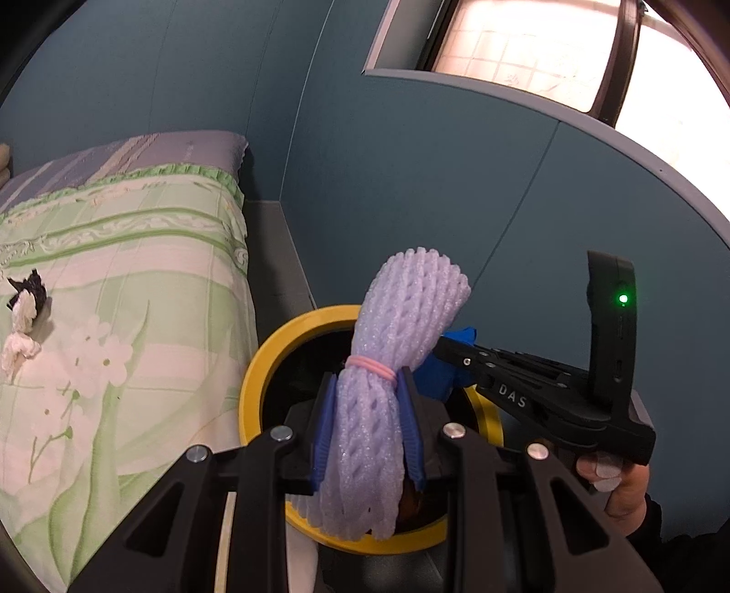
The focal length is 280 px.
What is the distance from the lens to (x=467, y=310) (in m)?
0.43

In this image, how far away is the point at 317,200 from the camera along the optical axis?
1.01 metres

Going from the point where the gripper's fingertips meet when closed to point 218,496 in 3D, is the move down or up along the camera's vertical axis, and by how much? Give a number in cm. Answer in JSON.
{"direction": "down", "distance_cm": 1.8}

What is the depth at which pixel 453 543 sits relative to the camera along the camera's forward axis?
1.71 inches

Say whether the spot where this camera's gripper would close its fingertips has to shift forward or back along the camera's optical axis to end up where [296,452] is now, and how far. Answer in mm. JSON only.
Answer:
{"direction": "back", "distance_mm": 57}

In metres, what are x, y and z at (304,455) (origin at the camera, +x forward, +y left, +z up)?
(0.072, 0.018, -0.042)

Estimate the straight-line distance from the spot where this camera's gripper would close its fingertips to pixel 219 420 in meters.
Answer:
0.18

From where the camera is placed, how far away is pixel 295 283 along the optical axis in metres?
1.15

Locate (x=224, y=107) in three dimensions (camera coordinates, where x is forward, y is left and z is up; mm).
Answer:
(1068, 758, 1083)

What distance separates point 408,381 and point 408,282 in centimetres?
4.9

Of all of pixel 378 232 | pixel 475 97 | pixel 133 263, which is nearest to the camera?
pixel 133 263

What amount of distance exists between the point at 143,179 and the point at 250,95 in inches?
40.80

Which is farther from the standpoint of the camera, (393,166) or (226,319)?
(393,166)

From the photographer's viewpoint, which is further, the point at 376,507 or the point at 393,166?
the point at 393,166

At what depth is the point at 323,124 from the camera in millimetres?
926

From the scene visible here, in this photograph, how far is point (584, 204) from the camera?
9.25 inches

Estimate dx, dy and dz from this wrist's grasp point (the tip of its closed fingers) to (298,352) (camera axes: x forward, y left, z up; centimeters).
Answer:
(16.2, 7.2, -1.1)

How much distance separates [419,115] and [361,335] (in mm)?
542

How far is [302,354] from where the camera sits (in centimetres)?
29.7

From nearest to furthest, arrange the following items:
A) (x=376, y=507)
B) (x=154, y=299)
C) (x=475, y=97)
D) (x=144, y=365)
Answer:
(x=376, y=507) → (x=144, y=365) → (x=154, y=299) → (x=475, y=97)

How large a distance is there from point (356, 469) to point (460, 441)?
40 mm

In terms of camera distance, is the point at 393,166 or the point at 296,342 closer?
the point at 296,342

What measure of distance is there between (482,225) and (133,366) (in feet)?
1.58

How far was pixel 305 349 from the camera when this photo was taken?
299 millimetres

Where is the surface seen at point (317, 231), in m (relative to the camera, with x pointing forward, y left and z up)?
(1.027, 0.181, 0.298)

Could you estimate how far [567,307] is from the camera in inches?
10.83

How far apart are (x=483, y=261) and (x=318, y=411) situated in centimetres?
37.2
